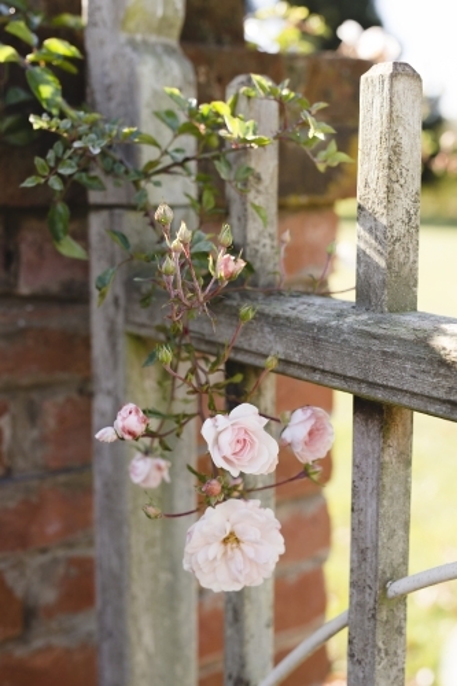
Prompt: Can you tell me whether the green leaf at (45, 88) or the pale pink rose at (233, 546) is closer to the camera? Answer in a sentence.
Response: Of the green leaf at (45, 88) and the pale pink rose at (233, 546), the lower depth value goes to the pale pink rose.

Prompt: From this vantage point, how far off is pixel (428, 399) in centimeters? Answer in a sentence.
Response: The camera sees pixel (428, 399) at a depth of 72.5 cm.

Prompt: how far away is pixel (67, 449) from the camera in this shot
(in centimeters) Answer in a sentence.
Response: The camera depth at pixel (67, 449) is 117.2 cm.

